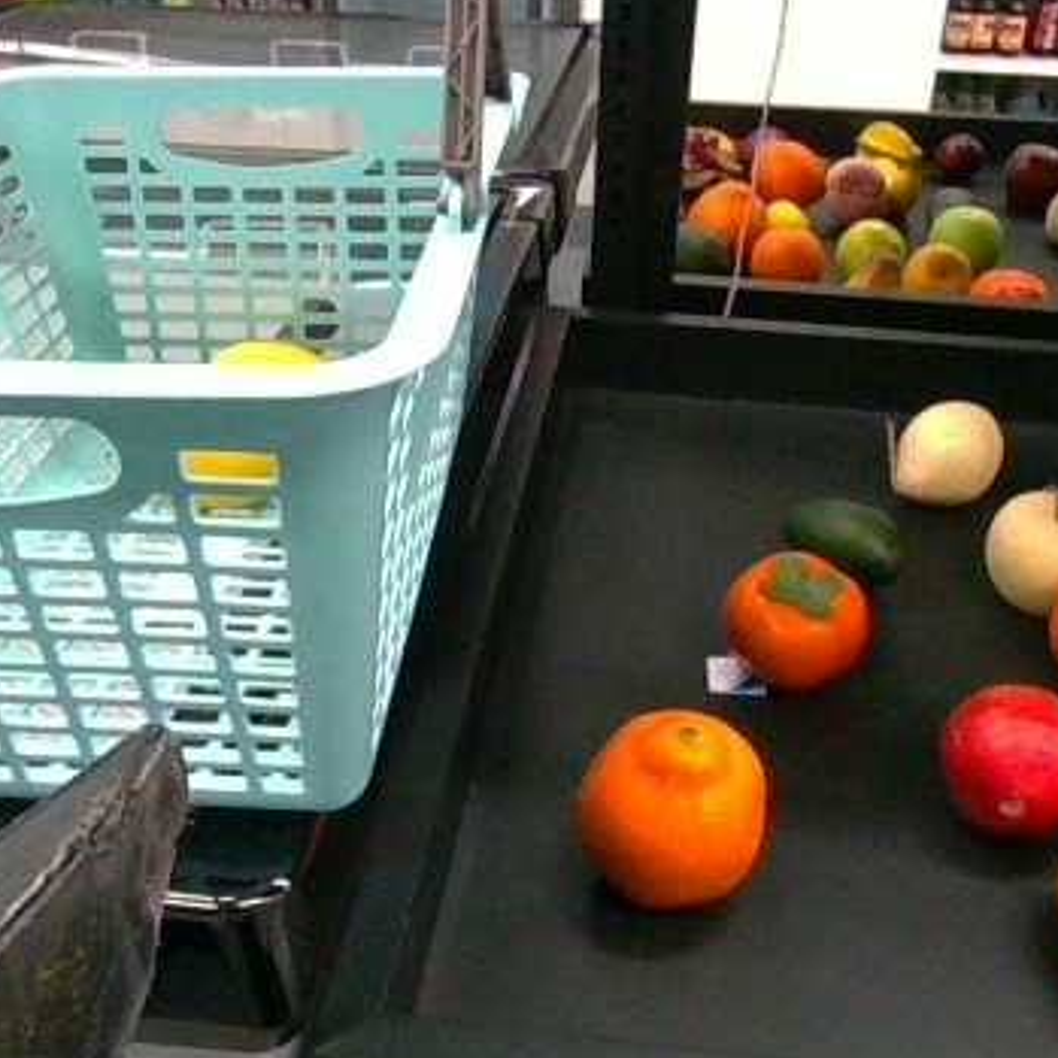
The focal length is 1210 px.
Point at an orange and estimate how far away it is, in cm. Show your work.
Location: (671, 810)
Opposite edges: (671, 707), (671, 907)
Apparent span = 907 − 707 = 200 px
Actual span ≈ 8.9 cm
Distance from the camera = focal length × actual span / apparent span = 1210 × 8.9 / 200 = 53.8 cm
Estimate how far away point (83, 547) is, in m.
0.340
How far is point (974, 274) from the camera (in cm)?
109.4
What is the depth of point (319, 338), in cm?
65.0
